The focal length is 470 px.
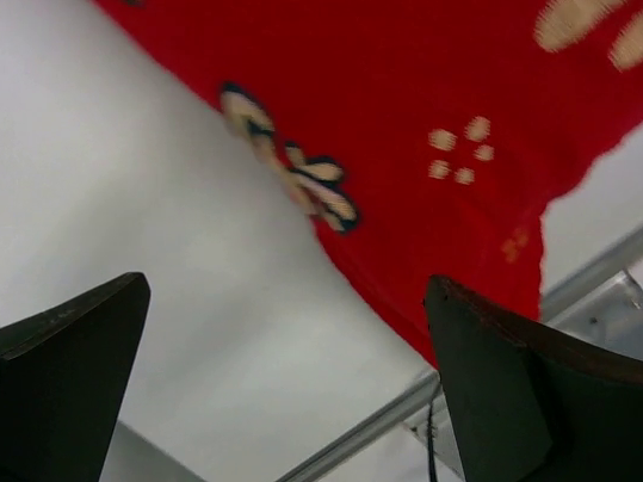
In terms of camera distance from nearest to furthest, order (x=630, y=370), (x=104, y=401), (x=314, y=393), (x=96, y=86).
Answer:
(x=630, y=370) → (x=104, y=401) → (x=96, y=86) → (x=314, y=393)

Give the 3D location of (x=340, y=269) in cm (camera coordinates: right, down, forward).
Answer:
(1.3, 1.9, 31.8)

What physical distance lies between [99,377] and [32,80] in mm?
228

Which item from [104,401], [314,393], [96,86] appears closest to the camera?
[104,401]

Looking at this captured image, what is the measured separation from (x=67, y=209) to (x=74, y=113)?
64mm

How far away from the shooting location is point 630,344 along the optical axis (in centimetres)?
34.9

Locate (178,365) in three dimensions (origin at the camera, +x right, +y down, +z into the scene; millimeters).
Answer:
(-110, 95, 353)

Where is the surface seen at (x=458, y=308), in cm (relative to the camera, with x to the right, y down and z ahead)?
(3.5, 1.7, 12.0)

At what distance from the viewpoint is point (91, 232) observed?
12.00 inches

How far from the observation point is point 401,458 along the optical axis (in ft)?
1.304

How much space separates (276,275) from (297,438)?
0.156m

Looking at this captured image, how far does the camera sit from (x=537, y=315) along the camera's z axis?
0.342 metres

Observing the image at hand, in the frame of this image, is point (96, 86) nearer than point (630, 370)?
No

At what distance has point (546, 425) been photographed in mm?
78

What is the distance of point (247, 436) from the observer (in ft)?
1.264

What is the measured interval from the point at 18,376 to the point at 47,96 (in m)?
0.242

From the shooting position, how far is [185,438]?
385mm

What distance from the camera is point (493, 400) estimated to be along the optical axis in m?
0.100

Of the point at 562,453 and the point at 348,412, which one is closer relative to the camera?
the point at 562,453

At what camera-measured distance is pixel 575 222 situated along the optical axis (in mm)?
315

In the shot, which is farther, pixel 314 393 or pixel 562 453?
pixel 314 393

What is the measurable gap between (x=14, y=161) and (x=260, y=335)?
20.0 cm

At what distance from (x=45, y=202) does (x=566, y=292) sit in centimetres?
36.2
